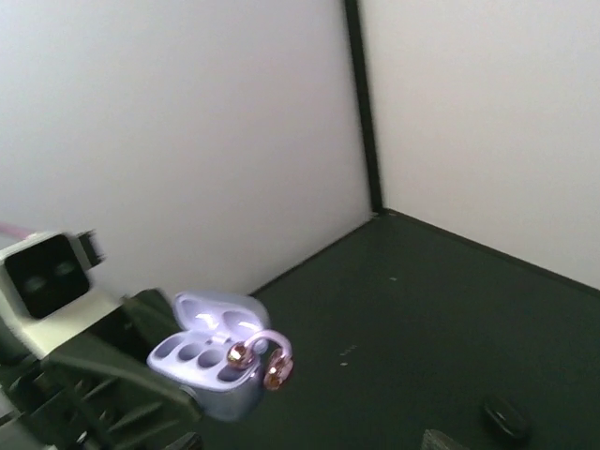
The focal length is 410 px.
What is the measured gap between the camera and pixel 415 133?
884mm

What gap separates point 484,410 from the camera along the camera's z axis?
542 mm

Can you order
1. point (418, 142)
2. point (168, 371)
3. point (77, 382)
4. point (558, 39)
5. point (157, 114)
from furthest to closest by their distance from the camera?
point (418, 142) → point (157, 114) → point (558, 39) → point (77, 382) → point (168, 371)

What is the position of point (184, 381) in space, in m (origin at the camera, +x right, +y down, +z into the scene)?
(-0.052, 0.071, 0.183)

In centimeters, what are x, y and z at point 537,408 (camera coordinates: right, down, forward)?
(32.1, 24.8, 54.1)

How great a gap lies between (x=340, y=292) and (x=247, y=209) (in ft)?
0.86

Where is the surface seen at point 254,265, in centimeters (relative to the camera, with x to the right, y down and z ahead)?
(-10.4, 9.3, 92.6)

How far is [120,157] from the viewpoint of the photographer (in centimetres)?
68.8

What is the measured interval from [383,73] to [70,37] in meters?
0.60

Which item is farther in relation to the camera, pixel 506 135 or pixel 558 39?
pixel 506 135

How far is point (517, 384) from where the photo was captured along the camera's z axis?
57.6 centimetres

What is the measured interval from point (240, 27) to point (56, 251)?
631 mm

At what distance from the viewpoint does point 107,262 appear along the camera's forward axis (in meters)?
0.73

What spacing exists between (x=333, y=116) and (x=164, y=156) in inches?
15.61

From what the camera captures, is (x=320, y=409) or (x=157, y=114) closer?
(x=320, y=409)

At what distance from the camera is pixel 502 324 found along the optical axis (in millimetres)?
670

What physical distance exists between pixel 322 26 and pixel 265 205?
39.2cm

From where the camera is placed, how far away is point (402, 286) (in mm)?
799

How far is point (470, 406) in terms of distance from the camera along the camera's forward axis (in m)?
0.56

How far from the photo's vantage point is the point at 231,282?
90.1 centimetres

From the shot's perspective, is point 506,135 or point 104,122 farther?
point 506,135

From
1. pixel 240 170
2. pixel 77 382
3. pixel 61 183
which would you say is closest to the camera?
pixel 77 382

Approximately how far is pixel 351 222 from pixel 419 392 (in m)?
0.54
